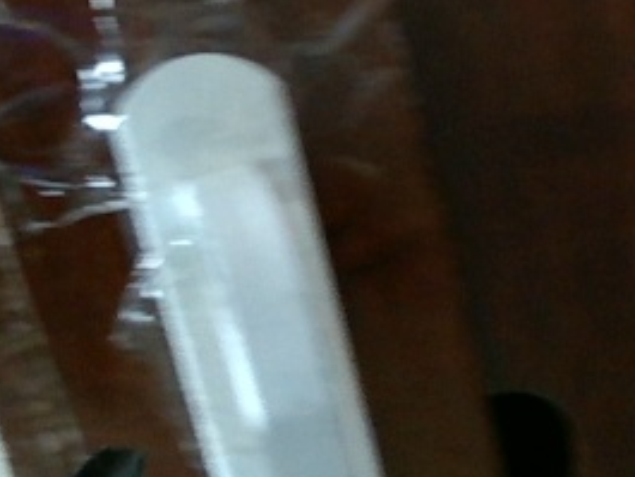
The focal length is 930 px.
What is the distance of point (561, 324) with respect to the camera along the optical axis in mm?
215

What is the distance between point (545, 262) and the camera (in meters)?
0.209

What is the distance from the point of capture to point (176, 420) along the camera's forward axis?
0.201 metres

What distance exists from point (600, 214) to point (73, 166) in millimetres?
114

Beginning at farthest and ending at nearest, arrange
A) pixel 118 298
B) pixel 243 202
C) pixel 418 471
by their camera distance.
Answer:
1. pixel 418 471
2. pixel 118 298
3. pixel 243 202

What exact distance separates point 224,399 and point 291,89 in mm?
59

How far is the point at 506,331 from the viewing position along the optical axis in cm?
21.1

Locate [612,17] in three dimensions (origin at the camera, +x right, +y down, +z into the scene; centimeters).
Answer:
(6.6, -4.9, 19.8)

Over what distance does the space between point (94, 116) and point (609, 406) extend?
0.137 meters

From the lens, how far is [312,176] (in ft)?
0.622

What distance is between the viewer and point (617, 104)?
0.204 meters

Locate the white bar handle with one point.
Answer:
[269,351]

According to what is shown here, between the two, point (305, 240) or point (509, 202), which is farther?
point (509, 202)

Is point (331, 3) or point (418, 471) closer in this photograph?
point (331, 3)

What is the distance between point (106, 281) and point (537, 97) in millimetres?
96

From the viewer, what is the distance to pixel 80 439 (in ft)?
0.656

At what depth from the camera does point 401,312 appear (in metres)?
0.201

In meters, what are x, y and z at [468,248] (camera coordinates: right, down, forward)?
(0.033, 0.002, 0.203)
